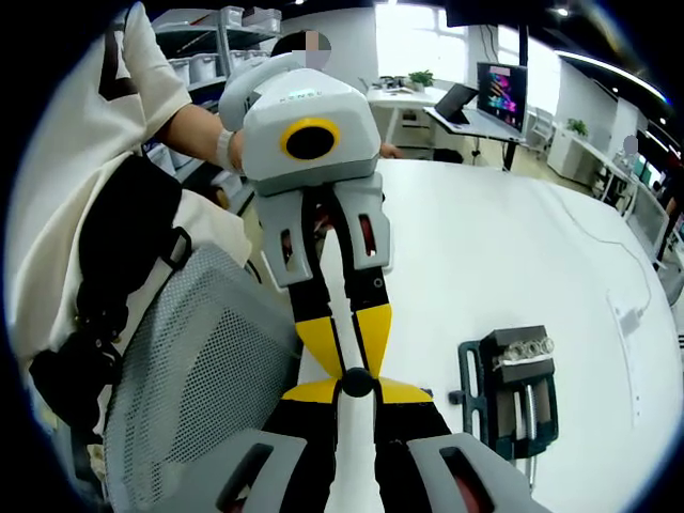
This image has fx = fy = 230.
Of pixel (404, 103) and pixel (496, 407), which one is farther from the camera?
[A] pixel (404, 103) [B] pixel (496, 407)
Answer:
[A]
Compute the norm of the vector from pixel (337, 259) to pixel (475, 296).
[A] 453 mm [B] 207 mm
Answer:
[B]
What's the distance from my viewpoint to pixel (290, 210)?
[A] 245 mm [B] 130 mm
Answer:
[B]
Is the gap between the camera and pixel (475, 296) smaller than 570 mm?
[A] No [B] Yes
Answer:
[B]
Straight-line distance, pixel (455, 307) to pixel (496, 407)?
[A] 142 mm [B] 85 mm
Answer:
[A]
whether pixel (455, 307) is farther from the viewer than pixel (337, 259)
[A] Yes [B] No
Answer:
[B]
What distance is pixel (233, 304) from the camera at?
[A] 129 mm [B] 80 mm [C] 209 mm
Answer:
[C]
